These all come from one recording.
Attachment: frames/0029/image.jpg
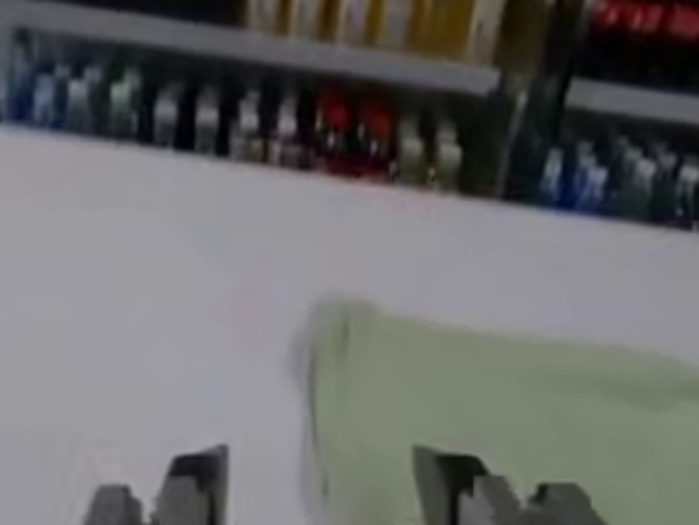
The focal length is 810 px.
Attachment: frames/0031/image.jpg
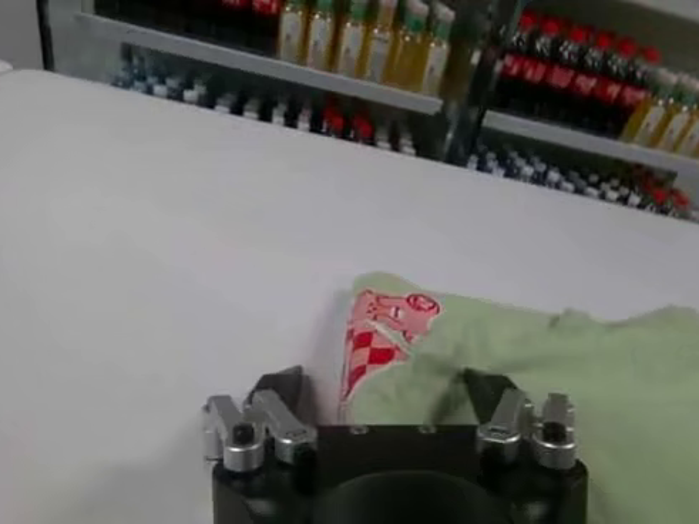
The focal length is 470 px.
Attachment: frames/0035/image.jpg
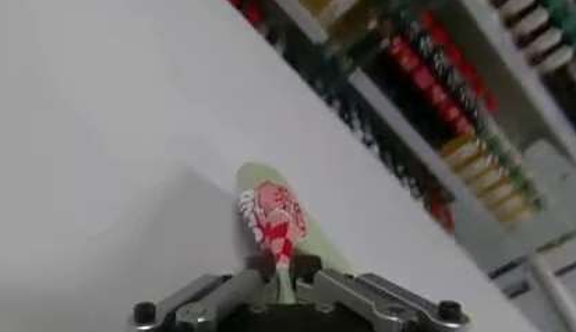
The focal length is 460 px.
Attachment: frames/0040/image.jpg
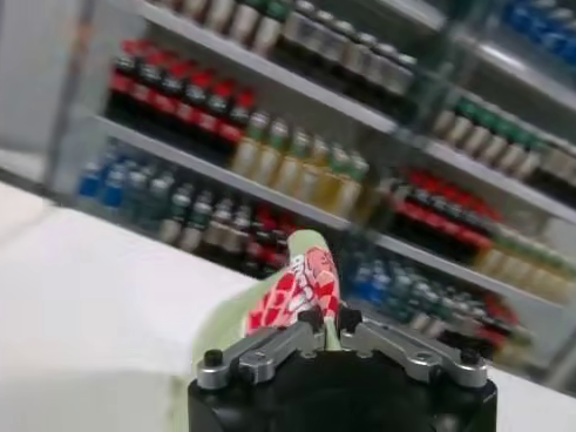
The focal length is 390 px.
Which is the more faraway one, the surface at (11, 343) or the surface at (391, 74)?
the surface at (391, 74)
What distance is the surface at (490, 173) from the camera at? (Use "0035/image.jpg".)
1523 mm
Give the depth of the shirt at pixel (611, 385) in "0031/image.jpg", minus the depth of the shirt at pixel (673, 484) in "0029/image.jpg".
-150 mm
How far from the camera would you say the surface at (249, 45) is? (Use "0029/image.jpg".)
1307 mm
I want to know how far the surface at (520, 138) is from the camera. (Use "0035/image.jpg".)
1859 mm
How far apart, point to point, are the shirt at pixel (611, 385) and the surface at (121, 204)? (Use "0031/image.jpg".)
353 mm
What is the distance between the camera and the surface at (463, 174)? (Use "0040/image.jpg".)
1584 mm
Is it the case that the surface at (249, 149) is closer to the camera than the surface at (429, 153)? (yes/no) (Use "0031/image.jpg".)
yes
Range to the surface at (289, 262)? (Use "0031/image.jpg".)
326 mm
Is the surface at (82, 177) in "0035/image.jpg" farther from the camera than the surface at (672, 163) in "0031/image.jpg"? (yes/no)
no
